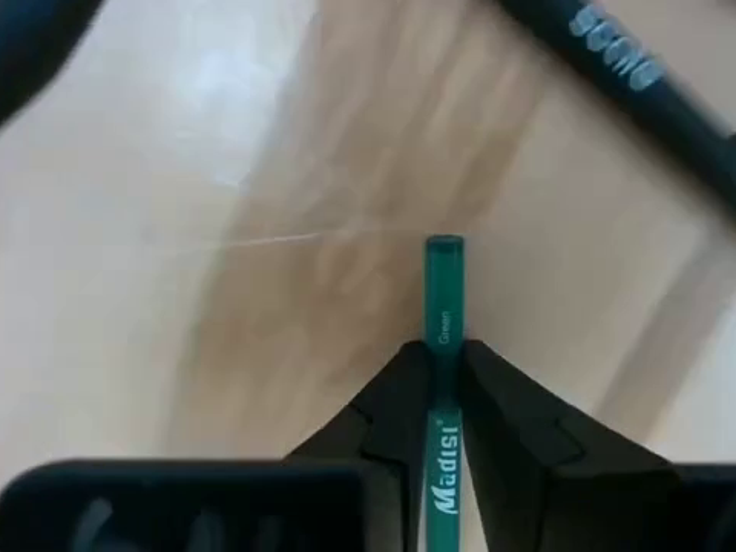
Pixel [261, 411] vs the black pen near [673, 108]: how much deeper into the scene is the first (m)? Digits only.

0.028

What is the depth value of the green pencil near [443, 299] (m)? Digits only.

0.093

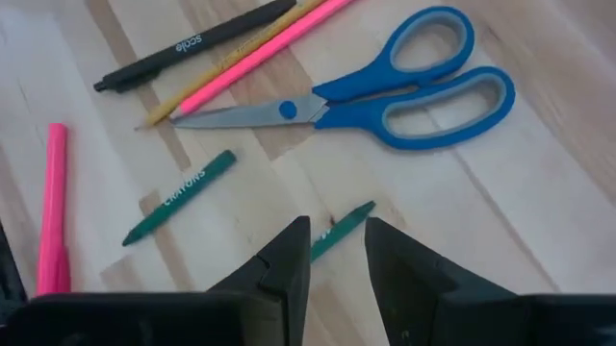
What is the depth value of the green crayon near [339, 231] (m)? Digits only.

0.170

